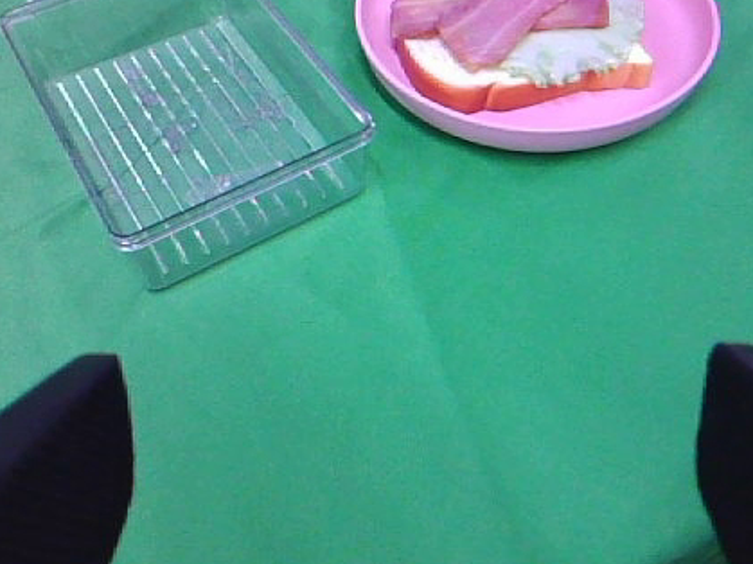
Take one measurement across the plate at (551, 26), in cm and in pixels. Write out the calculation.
Physical size ≈ 20.9 cm
Edges: (356, 26), (719, 26)
Size in the image = 719 - 356 = 363 px
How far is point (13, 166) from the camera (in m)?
0.480
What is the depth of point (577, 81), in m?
0.495
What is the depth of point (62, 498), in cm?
9.9
